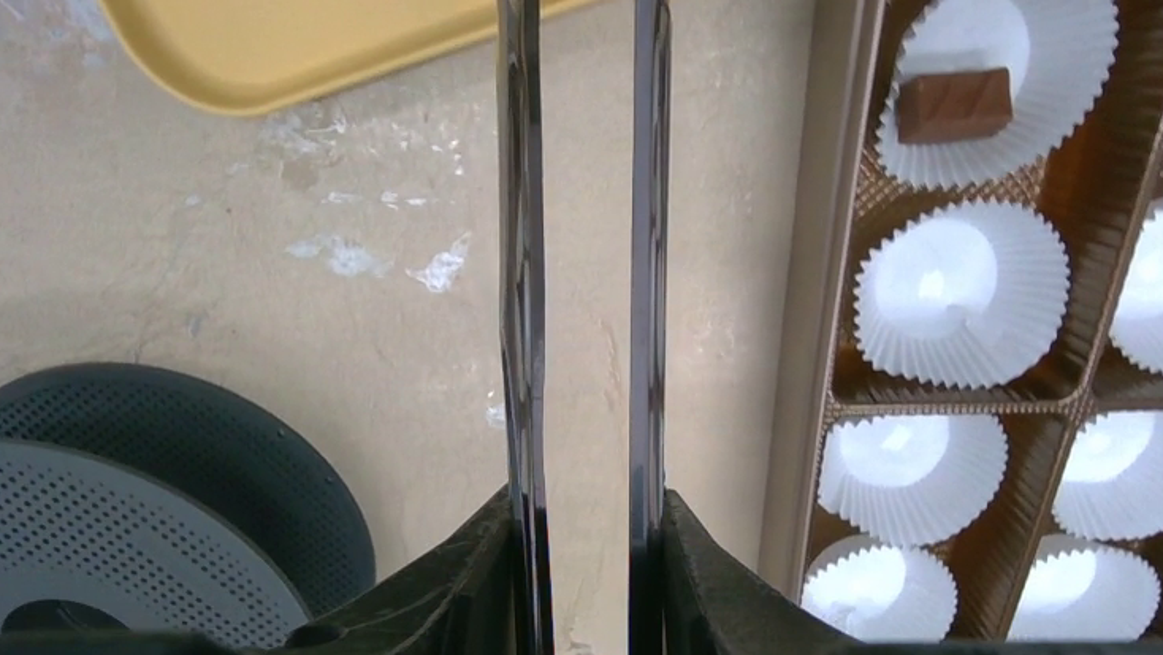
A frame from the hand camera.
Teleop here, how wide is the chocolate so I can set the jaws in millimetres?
22

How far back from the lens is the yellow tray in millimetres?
225

